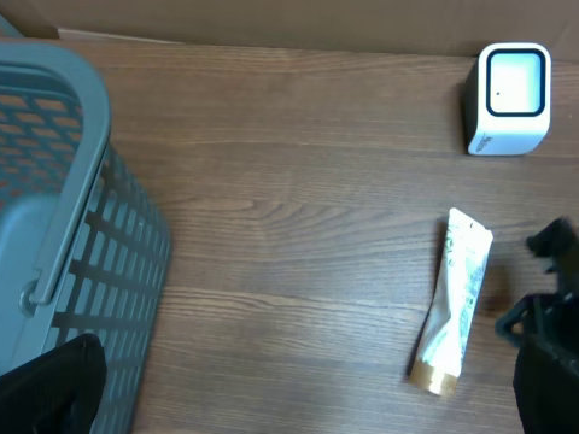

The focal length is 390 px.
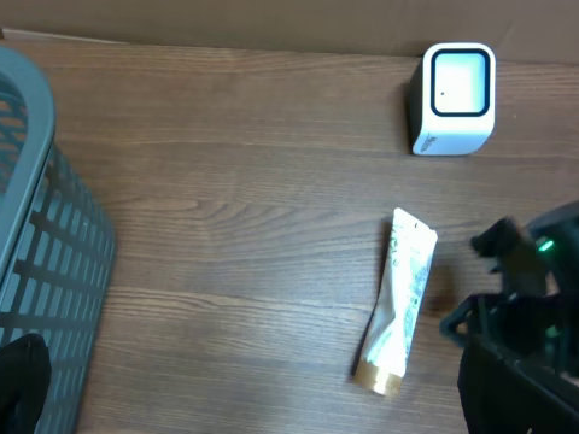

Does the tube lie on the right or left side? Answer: right
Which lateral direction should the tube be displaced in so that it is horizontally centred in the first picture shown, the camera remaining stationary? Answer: left
